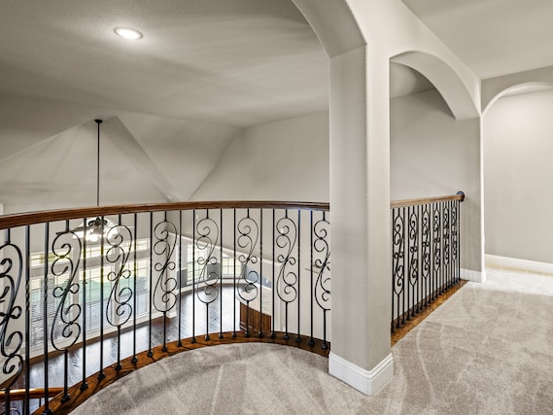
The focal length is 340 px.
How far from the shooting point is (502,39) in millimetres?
2695

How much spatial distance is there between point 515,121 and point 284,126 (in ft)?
10.9

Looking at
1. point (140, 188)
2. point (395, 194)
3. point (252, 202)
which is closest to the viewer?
point (252, 202)

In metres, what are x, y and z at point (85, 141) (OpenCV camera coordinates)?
(-3.16, -1.09, 5.64)

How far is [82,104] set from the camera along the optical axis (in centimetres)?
448

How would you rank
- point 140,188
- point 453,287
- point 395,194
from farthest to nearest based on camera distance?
1. point 140,188
2. point 395,194
3. point 453,287

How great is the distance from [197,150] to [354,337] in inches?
202

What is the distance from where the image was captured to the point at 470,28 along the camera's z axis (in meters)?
2.54

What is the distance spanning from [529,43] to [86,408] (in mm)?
3987

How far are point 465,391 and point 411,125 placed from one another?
3278mm

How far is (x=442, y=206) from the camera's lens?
364 cm

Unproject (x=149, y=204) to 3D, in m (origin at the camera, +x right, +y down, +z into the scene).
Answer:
(-0.78, -0.02, 2.10)

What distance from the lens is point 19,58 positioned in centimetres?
304

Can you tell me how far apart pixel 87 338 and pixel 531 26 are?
8.59 metres

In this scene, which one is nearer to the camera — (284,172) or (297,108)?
(297,108)

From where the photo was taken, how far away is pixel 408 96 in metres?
4.34

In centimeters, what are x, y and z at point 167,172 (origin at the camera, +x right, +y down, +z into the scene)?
(-199, -64, 622)

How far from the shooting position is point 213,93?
4.14 meters

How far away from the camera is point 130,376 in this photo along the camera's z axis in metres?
1.98

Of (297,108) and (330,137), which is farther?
(297,108)

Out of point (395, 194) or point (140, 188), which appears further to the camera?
point (140, 188)

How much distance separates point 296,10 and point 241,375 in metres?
2.36

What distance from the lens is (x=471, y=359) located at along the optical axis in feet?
7.02
